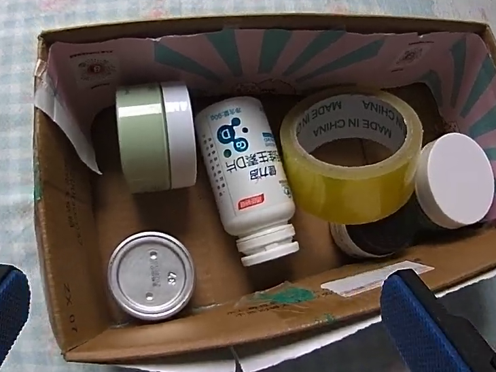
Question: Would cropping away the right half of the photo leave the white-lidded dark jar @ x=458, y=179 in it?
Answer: No

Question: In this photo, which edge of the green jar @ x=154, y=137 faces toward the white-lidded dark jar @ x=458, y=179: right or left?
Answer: Right

